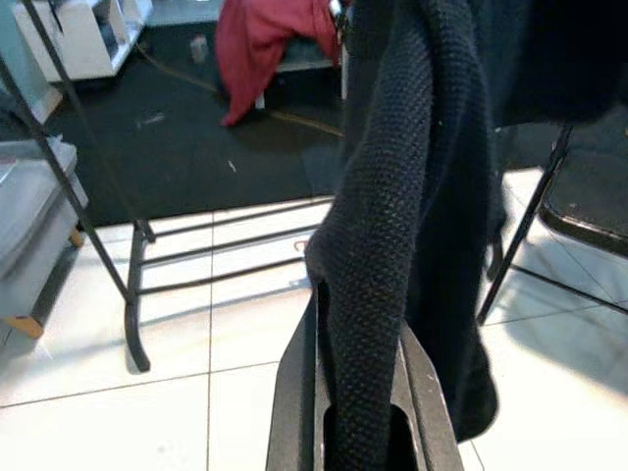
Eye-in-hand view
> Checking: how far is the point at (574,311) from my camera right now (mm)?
1061 millimeters
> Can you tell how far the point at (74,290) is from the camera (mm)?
1125 millimeters
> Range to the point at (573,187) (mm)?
830 millimeters
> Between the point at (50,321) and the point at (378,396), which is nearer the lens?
the point at (378,396)
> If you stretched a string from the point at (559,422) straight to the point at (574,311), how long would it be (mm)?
328 millimeters
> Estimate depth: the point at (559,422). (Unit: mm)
854 millimeters
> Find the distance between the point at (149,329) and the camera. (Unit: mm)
1023 millimeters
